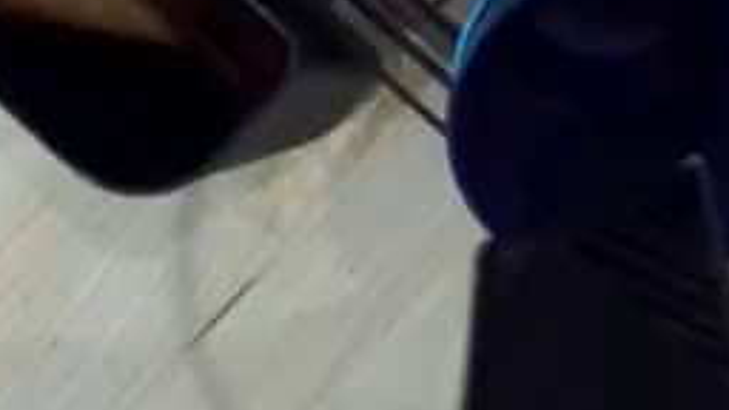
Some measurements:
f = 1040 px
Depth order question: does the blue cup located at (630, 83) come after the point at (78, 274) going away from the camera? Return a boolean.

False

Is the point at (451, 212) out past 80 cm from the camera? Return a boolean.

False

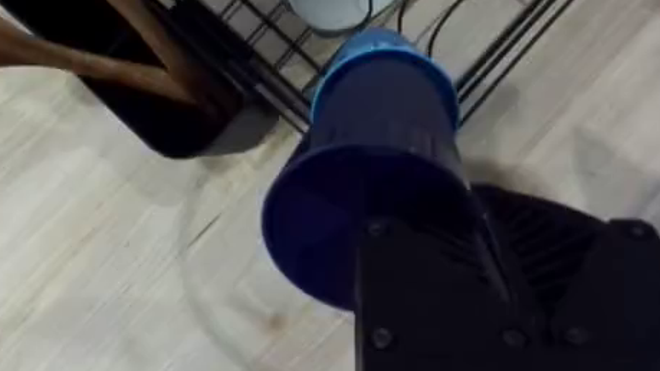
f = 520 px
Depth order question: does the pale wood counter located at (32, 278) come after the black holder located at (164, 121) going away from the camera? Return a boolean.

True

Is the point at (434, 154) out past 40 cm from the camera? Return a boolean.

False

